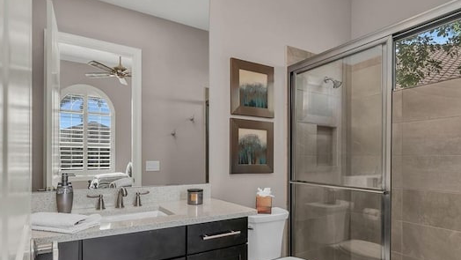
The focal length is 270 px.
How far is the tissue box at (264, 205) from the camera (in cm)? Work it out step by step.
Endpoints: (264, 196), (264, 213)
Physical span ≈ 13.0 cm
Span in pixels = 213 − 196 = 17 px
Depth = focal length × physical span ÷ span in pixels = 270 × 13.0 ÷ 17 = 206.5 cm
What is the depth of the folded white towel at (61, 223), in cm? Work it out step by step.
Endpoints: (30, 221), (99, 224)
Physical span ≈ 28.5 cm
Span in pixels = √((99 − 30)² + (224 − 221)²) = 69 px
Depth = focal length × physical span ÷ span in pixels = 270 × 28.5 ÷ 69 = 111.5 cm
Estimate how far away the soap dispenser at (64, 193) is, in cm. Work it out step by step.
Endpoints: (64, 173), (64, 213)
Physical span ≈ 19.9 cm
Span in pixels = 213 − 173 = 40 px
Depth = focal length × physical span ÷ span in pixels = 270 × 19.9 ÷ 40 = 134.3 cm
